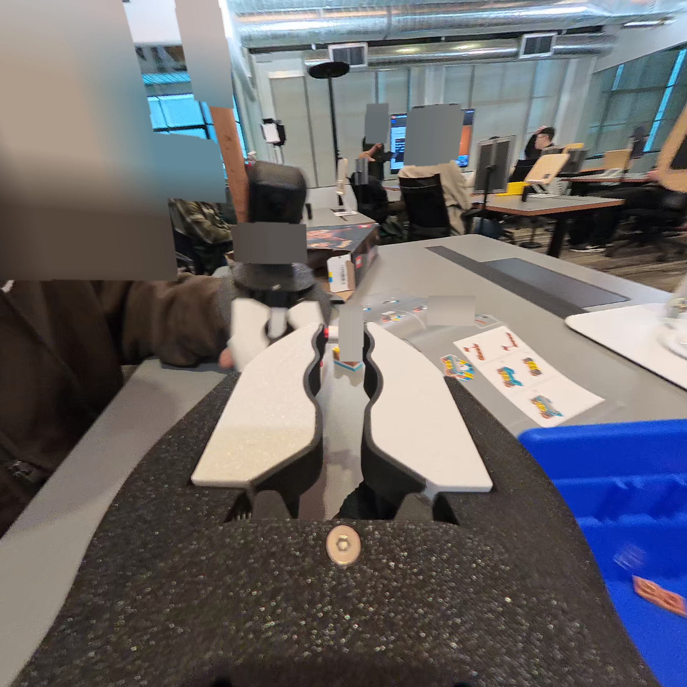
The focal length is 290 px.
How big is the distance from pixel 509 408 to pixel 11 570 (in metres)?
0.37

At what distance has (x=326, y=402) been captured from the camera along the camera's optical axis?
11.38 inches

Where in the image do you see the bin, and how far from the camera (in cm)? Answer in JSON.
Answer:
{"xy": [613, 502], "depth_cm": 12.1}

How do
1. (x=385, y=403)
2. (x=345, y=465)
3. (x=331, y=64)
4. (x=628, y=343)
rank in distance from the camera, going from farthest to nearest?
(x=331, y=64) → (x=628, y=343) → (x=345, y=465) → (x=385, y=403)

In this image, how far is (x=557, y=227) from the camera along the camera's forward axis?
2139 mm

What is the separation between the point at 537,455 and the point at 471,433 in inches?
2.34

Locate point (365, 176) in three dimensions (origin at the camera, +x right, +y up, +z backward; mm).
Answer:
(292, 2178, -3768)

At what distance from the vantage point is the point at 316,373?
0.330 feet

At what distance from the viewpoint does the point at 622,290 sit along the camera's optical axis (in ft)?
1.47

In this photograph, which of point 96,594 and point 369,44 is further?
point 369,44

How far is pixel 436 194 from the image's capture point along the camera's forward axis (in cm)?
206.9

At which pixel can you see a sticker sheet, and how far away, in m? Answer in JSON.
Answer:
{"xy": [520, 375], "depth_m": 0.281}

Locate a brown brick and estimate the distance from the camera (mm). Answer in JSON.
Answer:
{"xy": [659, 598], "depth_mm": 139}

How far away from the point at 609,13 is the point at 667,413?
23.137 feet

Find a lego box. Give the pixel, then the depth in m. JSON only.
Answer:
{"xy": [345, 241], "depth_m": 0.577}

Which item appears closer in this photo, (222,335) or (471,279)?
(222,335)

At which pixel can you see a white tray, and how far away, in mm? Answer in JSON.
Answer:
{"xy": [632, 334], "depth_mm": 335}

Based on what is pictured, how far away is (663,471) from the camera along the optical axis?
11.6 centimetres

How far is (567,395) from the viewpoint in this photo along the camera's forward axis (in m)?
0.26

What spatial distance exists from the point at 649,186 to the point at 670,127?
391.1cm

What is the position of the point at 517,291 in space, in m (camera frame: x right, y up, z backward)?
(0.290, 0.086, -0.479)

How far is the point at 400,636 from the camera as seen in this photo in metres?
0.04
